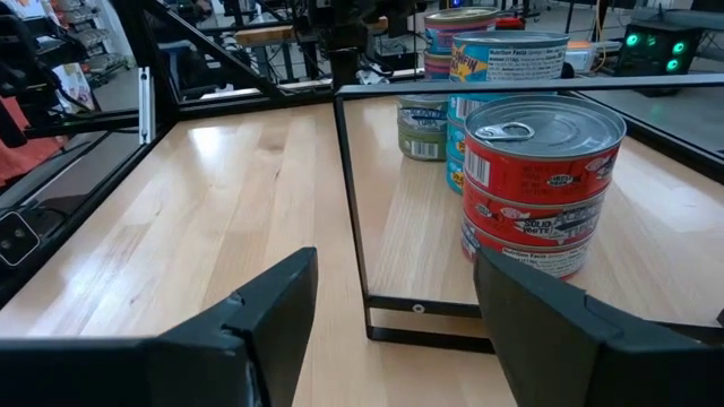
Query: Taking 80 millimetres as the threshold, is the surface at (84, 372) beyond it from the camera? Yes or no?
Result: No.
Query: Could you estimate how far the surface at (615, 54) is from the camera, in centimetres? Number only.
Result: 339.9
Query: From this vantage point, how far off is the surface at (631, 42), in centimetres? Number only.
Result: 312.1
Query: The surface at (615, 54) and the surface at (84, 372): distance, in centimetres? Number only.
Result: 435.7
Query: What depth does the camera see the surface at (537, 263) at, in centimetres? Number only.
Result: 22.9
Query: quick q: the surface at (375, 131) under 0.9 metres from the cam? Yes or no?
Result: Yes.
